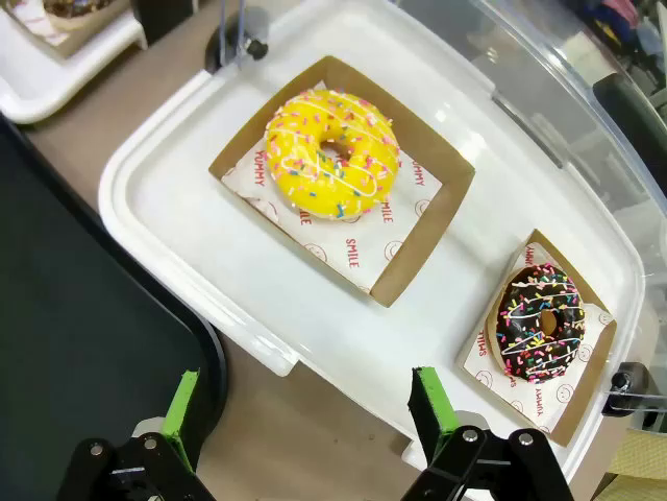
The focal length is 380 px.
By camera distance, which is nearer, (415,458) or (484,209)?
(415,458)

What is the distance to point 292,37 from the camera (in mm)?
273

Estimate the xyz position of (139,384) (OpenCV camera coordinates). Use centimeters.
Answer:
(-12.9, 8.4, 21.7)

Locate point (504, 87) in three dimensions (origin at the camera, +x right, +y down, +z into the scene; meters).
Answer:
(0.152, -0.152, 0.290)

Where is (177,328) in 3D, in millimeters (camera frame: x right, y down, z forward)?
(-102, 46, 230)

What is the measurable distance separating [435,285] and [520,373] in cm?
9.2

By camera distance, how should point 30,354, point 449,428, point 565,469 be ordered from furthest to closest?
point 565,469, point 30,354, point 449,428

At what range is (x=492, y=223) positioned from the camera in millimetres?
293

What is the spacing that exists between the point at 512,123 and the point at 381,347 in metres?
0.233

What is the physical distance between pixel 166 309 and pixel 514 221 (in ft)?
0.924

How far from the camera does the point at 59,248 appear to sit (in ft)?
0.714

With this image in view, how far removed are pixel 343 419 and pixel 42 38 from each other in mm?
409

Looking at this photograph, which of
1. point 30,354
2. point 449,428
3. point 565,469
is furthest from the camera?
point 565,469

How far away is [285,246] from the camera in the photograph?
250 mm

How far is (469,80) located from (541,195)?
12.6 cm

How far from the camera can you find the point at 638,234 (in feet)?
0.980

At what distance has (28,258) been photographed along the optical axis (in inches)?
8.28

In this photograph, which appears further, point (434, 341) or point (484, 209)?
point (484, 209)

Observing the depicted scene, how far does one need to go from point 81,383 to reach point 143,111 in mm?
203

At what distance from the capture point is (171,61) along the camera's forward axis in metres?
0.260

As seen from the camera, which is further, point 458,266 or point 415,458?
point 458,266

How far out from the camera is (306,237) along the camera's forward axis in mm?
250

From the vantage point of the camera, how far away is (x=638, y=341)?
1.085ft
